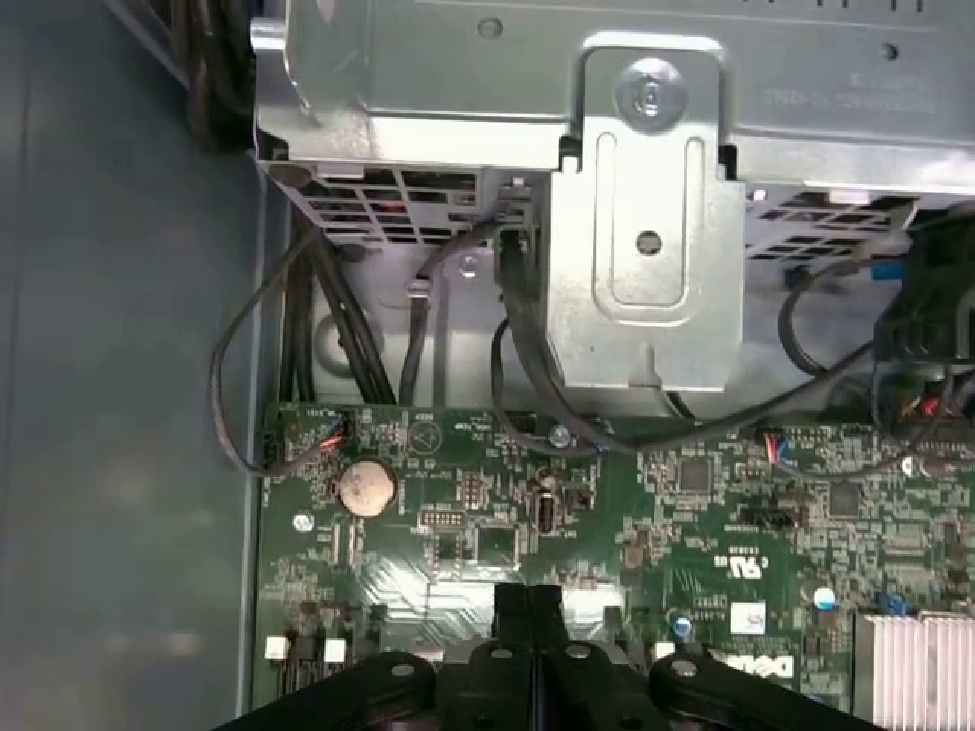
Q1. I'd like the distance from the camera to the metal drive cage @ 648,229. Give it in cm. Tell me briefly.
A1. 14.7 cm, roughly.

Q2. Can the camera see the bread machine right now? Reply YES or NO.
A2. NO.

